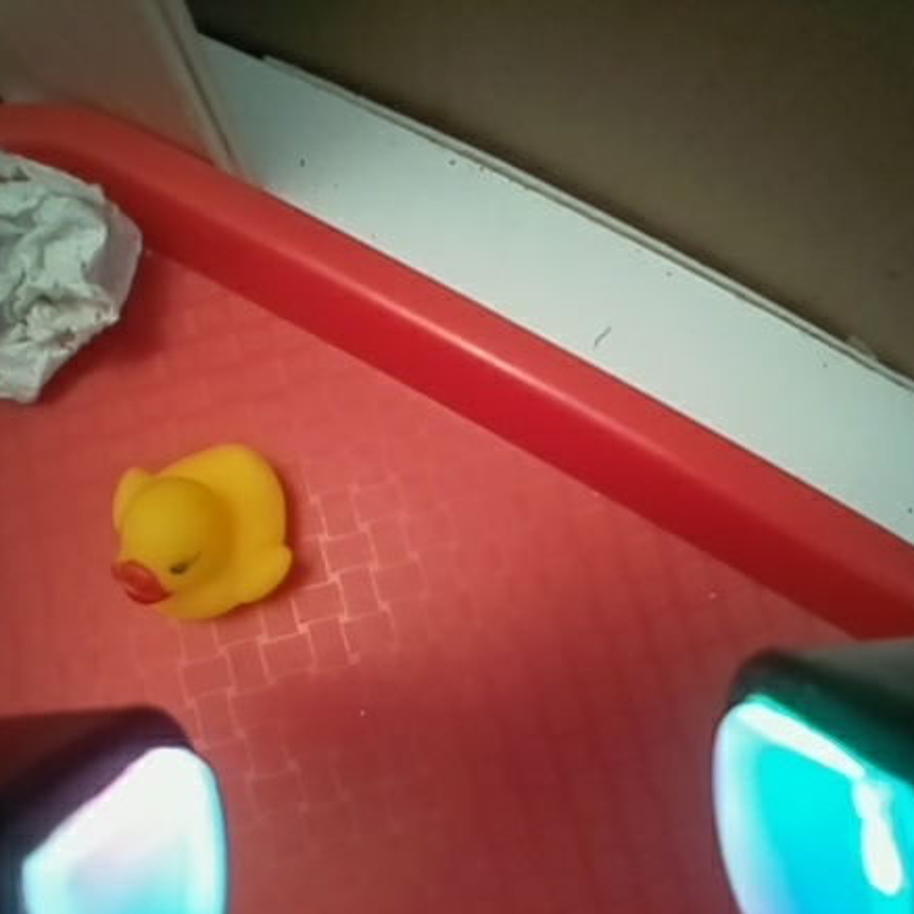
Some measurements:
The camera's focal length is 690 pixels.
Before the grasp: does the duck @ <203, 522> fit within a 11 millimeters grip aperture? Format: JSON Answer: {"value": false}
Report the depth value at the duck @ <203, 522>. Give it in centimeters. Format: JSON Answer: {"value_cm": 11.4}
